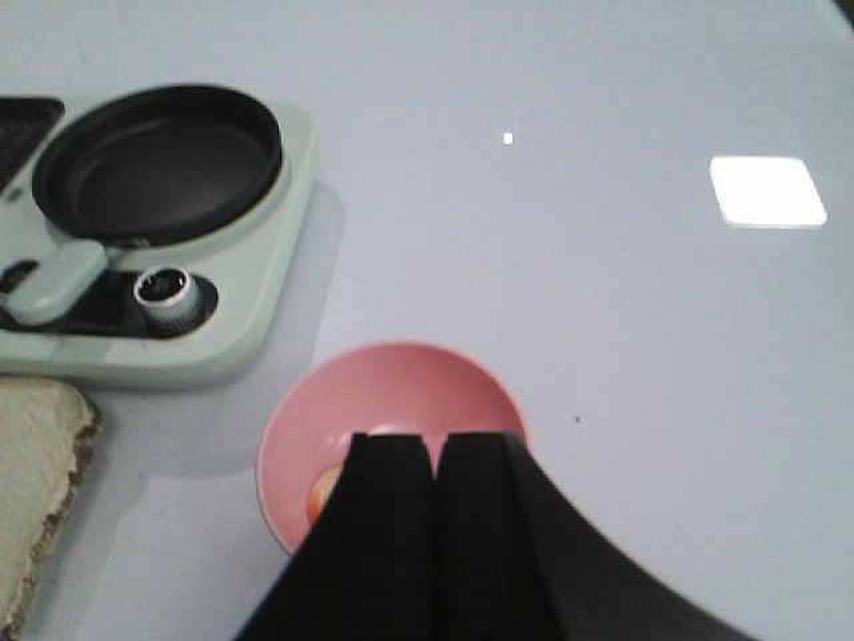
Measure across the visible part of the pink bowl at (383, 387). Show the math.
Physical size: about 12.6 cm
Edges: (257, 481), (489, 372)
Apparent size = sqrt((489 - 257)^2 + (481 - 372)^2) = 256 px
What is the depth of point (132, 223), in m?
0.438
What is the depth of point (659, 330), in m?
0.425
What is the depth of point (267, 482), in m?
0.313
